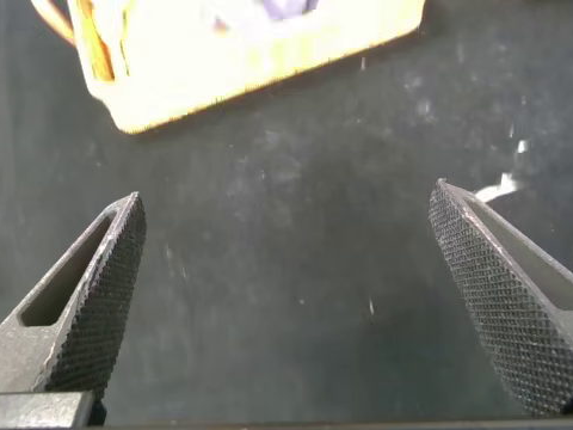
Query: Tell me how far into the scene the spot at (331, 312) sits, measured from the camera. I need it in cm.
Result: 36.6 cm.
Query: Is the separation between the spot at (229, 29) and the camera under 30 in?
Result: Yes.
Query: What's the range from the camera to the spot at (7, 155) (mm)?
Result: 445 mm.
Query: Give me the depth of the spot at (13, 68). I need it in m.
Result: 0.496 m.
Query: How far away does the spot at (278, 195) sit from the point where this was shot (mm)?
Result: 412 mm.
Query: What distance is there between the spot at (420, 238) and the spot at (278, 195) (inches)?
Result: 5.8 in.
